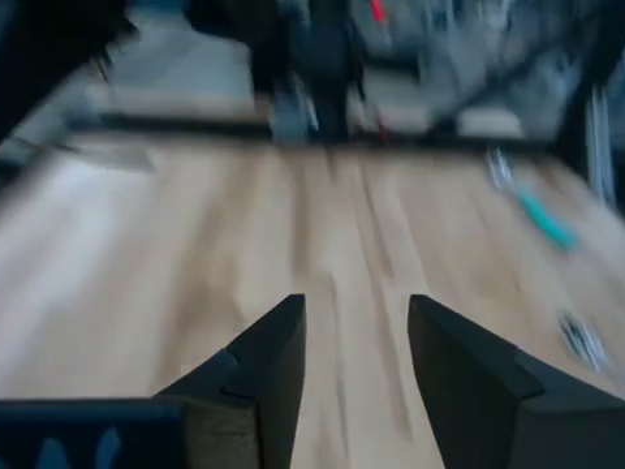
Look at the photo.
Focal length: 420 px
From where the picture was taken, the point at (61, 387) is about 0.285 m away.
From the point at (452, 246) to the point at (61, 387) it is 0.364 m.
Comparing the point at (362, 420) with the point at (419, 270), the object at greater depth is the point at (419, 270).
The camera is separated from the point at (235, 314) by 0.347 m.
